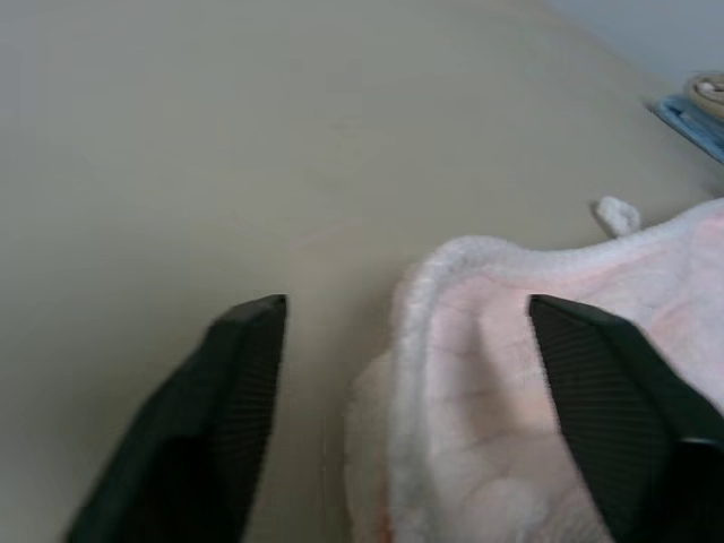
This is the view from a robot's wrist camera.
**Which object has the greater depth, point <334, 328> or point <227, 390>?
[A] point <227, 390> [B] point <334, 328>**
[B]

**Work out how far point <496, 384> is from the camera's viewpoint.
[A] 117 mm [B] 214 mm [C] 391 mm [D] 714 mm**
[A]

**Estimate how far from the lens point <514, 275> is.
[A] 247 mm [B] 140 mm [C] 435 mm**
[B]

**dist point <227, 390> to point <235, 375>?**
3 mm.

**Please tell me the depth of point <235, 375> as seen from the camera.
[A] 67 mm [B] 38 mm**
[A]

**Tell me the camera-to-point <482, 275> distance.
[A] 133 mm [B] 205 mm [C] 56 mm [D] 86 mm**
[A]

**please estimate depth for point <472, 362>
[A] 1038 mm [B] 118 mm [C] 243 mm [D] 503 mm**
[B]

